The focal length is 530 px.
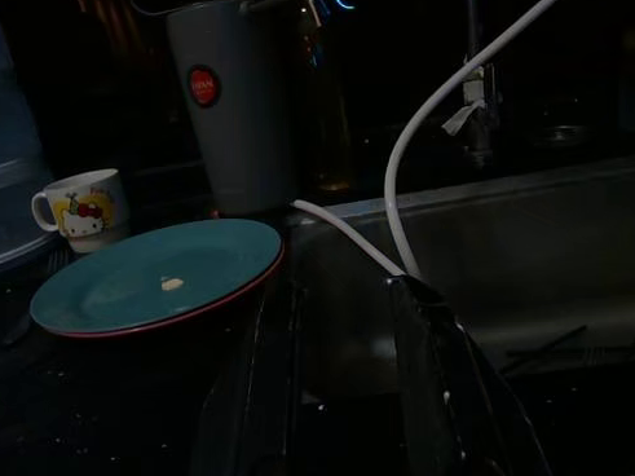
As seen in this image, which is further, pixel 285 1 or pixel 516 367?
pixel 516 367

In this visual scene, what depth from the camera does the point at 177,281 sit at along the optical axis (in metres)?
0.50

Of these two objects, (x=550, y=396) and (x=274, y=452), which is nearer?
(x=274, y=452)

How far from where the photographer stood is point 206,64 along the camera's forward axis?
58.5 cm

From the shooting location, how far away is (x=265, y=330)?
0.280 ft

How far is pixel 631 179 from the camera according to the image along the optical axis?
63.3 centimetres

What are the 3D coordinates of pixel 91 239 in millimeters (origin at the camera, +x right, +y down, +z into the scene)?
(-265, 2, 614)

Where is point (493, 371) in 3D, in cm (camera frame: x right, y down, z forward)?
(2.5, 1.9, 7.6)

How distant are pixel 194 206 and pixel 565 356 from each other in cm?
51.8

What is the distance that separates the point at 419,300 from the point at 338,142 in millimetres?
590

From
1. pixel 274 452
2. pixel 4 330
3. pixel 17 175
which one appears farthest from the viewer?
pixel 17 175

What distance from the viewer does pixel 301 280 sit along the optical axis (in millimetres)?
609

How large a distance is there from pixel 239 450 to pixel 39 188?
691 millimetres

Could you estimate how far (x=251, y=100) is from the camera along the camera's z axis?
0.60 m

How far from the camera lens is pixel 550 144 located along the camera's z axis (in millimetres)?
683

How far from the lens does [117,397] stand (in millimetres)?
334

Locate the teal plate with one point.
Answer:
[158,277]

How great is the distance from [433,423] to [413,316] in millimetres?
20
